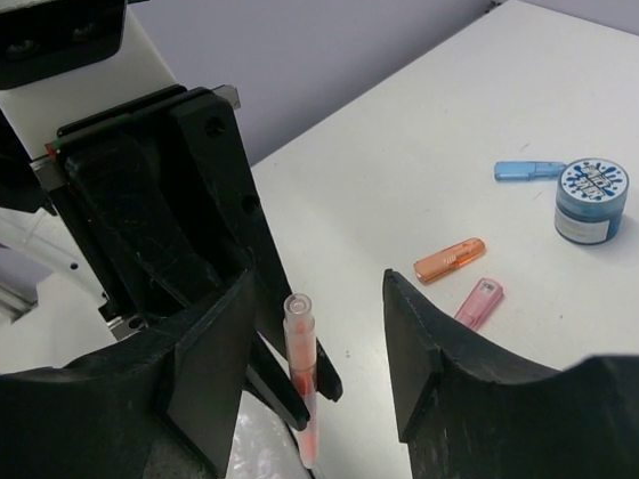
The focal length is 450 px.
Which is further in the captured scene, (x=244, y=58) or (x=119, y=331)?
(x=244, y=58)

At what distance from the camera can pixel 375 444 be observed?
0.430 meters

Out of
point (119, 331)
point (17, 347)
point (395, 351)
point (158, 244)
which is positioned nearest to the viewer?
point (395, 351)

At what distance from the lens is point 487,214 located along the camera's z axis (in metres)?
0.537

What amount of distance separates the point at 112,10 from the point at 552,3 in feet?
2.680

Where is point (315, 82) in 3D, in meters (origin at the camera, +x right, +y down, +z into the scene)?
(-0.007, -0.275, 0.775)

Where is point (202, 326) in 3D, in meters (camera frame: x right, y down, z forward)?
(-0.025, 0.018, 0.096)

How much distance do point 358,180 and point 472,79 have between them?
25.8 centimetres

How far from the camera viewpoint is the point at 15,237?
432 mm

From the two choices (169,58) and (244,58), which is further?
(244,58)

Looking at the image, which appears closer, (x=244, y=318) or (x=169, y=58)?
(x=244, y=318)

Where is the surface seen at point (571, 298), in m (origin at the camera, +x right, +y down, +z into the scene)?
(0.254, 0.059, 0.443)

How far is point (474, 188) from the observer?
0.567 m

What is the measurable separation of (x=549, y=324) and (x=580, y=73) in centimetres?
40.3

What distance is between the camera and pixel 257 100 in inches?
29.31

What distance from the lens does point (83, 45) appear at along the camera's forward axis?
0.444 ft

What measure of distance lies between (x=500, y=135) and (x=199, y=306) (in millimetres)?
590

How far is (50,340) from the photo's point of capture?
26.42 inches

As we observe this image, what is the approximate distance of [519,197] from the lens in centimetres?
53.5

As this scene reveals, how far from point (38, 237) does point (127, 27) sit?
35.3cm

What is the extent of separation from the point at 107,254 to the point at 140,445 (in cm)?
11.8

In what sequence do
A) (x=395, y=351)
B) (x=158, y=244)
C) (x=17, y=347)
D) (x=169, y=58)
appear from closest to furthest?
1. (x=395, y=351)
2. (x=158, y=244)
3. (x=169, y=58)
4. (x=17, y=347)

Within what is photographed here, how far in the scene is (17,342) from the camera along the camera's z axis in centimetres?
69.6
